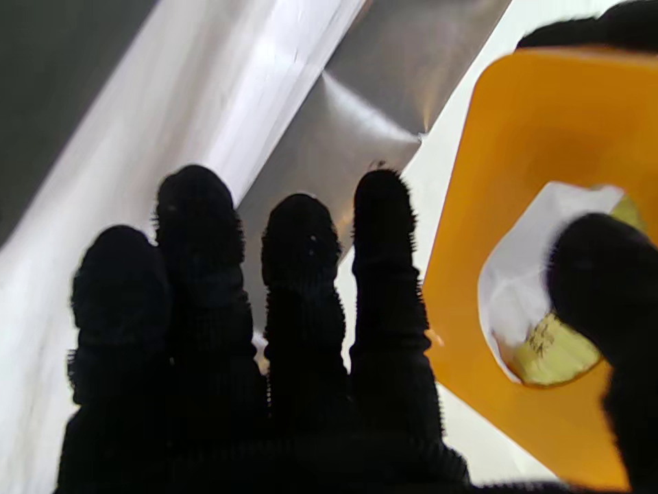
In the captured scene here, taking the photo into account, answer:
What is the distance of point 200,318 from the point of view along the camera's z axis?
3.29 inches

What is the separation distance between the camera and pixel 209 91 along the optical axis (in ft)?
0.698

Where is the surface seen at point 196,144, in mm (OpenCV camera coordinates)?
(-88, -68, 242)

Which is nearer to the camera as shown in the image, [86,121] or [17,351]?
[86,121]

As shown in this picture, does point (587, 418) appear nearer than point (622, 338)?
No

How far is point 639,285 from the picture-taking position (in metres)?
0.075

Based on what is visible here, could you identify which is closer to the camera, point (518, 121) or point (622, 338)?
point (622, 338)

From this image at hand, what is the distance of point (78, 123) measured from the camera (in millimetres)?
92

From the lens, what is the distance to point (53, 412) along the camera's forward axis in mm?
271

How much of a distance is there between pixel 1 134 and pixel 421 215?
571 mm

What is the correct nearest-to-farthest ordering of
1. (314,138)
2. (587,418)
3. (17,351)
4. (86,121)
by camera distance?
(86,121), (587,418), (17,351), (314,138)

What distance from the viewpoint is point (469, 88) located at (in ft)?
2.021

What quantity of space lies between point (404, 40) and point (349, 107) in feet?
0.470

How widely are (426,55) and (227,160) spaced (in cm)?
42.5

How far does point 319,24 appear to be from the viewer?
0.385 metres

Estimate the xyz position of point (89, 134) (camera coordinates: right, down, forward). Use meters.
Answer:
(-0.089, -0.042, 0.131)

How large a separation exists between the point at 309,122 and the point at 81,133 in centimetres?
47.9

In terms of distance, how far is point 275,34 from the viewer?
268mm

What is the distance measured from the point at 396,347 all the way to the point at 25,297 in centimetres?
15.6

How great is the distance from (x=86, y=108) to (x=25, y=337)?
139mm

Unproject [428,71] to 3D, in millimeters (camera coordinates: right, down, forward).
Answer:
(155, -277, 607)

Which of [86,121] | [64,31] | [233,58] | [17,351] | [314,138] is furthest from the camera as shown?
[314,138]

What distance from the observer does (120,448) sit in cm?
6.9
